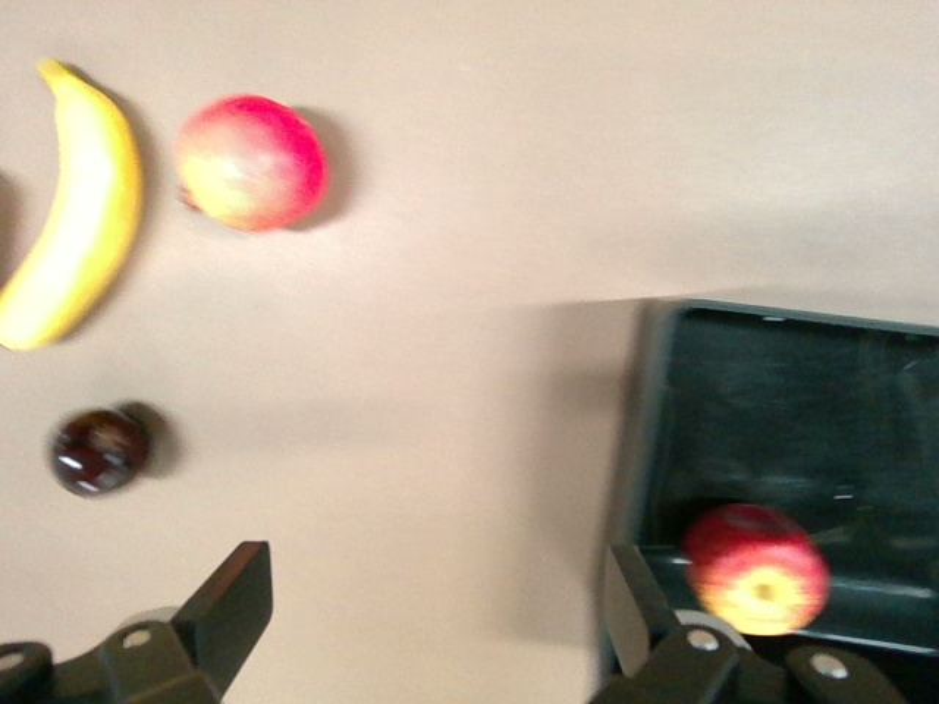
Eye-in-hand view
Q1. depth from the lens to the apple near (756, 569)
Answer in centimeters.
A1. Its depth is about 32.2cm.

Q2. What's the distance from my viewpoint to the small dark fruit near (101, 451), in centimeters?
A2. The depth is 37.1cm.

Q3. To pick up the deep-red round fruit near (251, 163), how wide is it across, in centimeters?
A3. It measures about 8.0cm.

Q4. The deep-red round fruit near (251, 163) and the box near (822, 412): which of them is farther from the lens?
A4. The box is the more distant one.

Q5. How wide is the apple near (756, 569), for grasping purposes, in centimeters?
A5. My estimate is 7.2cm.

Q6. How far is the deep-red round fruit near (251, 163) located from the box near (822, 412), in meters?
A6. Roughly 0.374m in a straight line.

